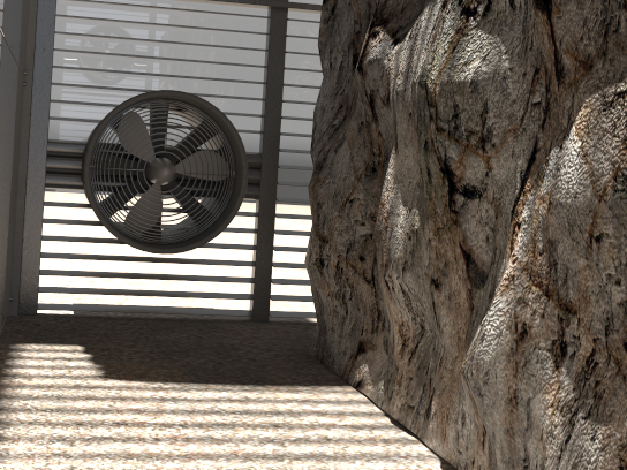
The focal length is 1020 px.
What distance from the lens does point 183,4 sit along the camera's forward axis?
444 inches

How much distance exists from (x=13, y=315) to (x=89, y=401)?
3.93 meters

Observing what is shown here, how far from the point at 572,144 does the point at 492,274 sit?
46.3 inches

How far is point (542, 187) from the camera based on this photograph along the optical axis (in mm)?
5162

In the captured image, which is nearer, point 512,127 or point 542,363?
point 542,363

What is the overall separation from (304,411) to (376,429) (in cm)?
61

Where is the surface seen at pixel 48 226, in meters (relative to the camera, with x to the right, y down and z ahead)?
(-2.90, -0.09, 11.11)

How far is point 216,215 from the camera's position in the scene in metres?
10.7

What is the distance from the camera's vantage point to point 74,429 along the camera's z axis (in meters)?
6.54

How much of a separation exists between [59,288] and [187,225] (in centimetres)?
181

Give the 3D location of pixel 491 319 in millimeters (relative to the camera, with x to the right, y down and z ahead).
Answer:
(922, 436, 5384)

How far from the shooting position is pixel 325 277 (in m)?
8.83

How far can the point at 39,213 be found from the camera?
10.9 metres

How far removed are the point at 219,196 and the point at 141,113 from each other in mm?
1506

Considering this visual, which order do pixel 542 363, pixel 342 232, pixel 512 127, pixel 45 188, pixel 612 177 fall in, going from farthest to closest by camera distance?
pixel 45 188 > pixel 342 232 > pixel 512 127 > pixel 542 363 > pixel 612 177

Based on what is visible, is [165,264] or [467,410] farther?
[165,264]

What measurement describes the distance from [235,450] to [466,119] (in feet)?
7.99

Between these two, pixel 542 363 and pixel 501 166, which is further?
pixel 501 166

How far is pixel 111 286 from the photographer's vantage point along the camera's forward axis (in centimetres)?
1132

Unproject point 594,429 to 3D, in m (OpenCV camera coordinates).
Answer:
(1.25, 0.86, 4.69)

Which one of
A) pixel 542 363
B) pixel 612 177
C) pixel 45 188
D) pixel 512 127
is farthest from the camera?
pixel 45 188

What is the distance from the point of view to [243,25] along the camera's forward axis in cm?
1146

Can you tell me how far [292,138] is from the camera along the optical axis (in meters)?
11.7
